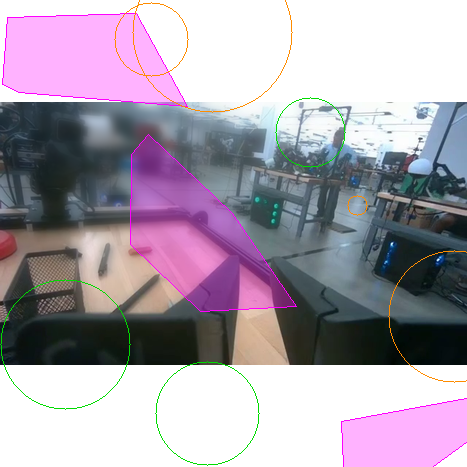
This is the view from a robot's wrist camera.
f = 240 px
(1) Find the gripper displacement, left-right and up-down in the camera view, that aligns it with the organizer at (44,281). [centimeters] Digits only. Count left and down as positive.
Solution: 25.6, 11.0
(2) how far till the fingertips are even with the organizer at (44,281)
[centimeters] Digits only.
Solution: 16.8
